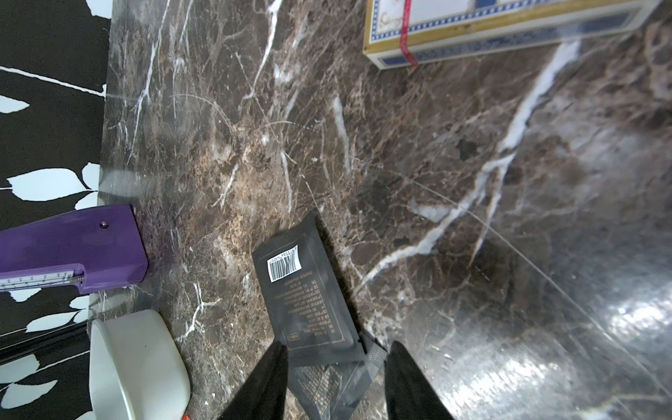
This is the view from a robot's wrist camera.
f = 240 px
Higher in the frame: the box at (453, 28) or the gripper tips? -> the box at (453, 28)
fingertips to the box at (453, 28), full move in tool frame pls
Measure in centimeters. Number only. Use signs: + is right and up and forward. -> [+4.5, +10.7, +4.8]
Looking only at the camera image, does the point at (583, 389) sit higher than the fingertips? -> no
